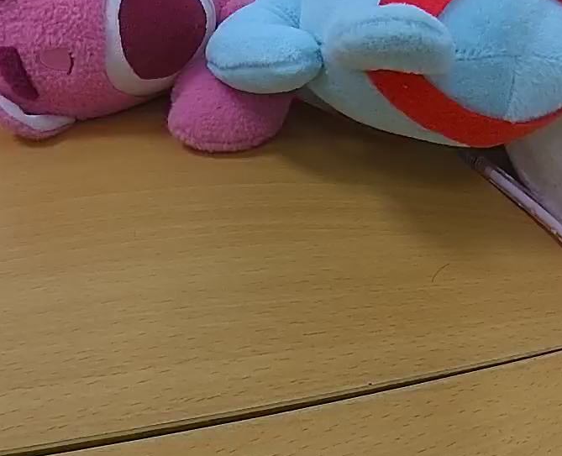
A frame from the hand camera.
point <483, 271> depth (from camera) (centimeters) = 19
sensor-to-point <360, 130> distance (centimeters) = 28
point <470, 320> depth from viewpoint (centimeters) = 17
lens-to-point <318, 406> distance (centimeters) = 13
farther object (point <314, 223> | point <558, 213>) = point <558, 213>
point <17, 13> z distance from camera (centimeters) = 20
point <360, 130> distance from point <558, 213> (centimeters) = 11
